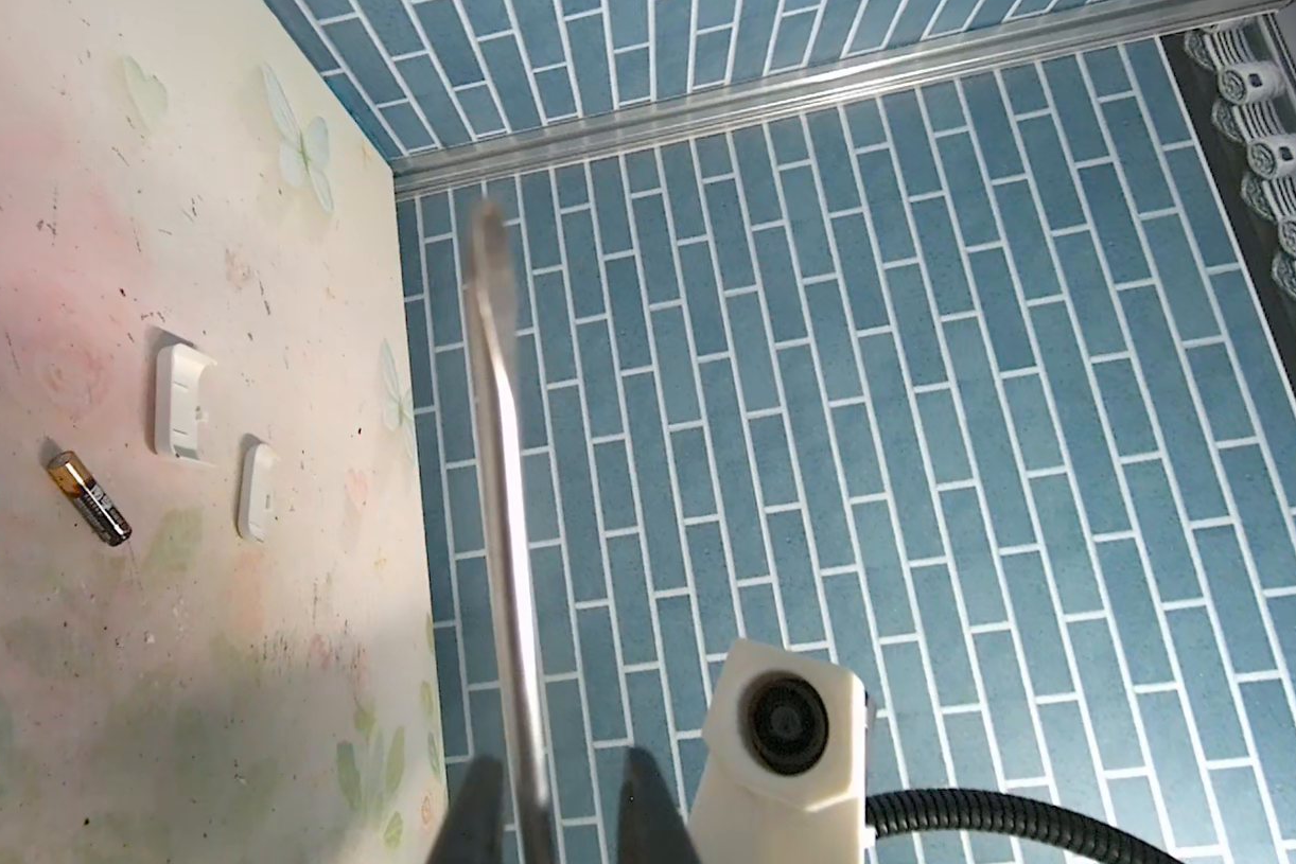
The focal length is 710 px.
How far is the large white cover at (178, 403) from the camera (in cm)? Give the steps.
Physical size ≈ 5.4 cm
Edge pixels: (173, 456), (185, 344)
Size in pixels = √((185 − 173)² + (456 − 344)²) = 113 px
Depth = focal length × physical size ÷ size in pixels = 710 × 5.4 ÷ 113 = 33.9 cm
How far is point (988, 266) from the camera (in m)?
0.72
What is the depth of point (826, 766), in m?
0.15
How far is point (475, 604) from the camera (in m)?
0.75
